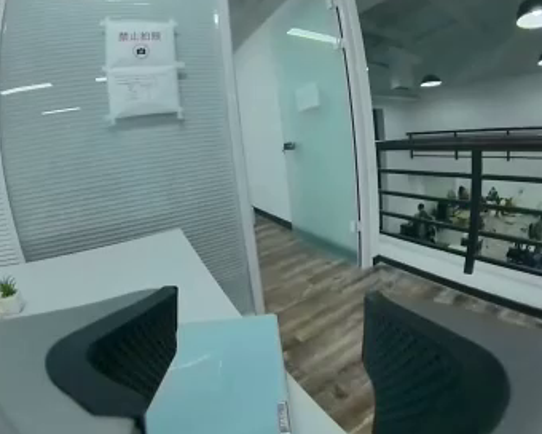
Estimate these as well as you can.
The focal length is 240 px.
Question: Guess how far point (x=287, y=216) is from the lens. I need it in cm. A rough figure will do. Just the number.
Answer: 264

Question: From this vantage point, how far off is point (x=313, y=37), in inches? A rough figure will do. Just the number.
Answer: 60

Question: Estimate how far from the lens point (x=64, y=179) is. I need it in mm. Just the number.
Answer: 839

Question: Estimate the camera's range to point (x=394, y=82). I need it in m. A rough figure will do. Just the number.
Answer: 3.70

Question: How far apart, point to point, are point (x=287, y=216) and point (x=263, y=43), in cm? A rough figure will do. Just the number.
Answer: 183

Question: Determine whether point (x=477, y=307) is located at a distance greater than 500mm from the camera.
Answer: yes

